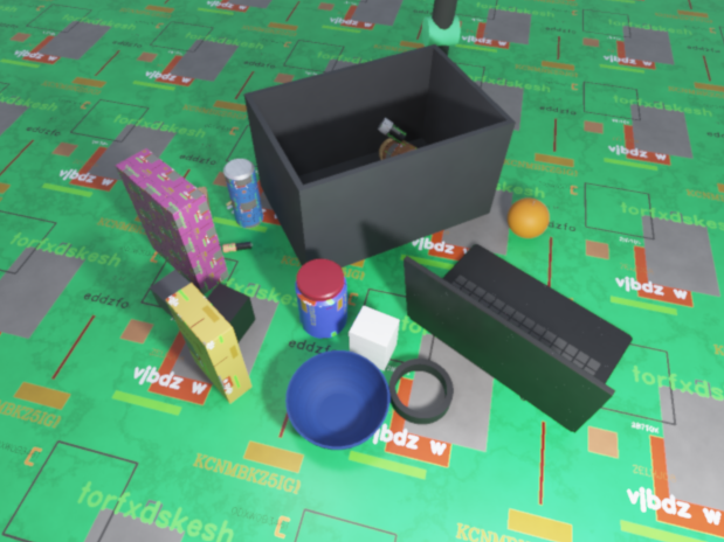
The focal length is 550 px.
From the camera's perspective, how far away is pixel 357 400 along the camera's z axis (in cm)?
82.8

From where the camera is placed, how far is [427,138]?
3.848ft

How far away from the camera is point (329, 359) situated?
0.82m

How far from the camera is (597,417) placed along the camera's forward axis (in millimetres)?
822

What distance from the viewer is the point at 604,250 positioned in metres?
1.01

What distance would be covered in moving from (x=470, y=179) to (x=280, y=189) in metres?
0.33

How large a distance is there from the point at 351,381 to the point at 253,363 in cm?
15.9

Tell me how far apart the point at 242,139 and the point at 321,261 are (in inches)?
19.16

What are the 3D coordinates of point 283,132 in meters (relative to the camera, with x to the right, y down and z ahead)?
(-0.147, -0.260, 1.015)

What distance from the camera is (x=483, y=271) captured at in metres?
0.97

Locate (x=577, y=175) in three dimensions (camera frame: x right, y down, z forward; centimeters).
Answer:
(44.7, -19.8, 113.3)

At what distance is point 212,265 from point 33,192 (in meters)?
0.47

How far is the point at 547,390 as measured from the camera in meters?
0.75

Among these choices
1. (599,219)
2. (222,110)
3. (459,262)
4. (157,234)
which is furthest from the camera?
(222,110)

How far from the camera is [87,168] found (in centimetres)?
112.6

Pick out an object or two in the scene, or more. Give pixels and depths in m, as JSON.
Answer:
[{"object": "laptop", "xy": [510, 344], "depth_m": 0.720}, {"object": "box", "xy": [209, 341], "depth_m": 0.689}, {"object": "jar", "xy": [322, 298], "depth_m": 0.802}]

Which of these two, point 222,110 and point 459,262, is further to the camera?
point 222,110
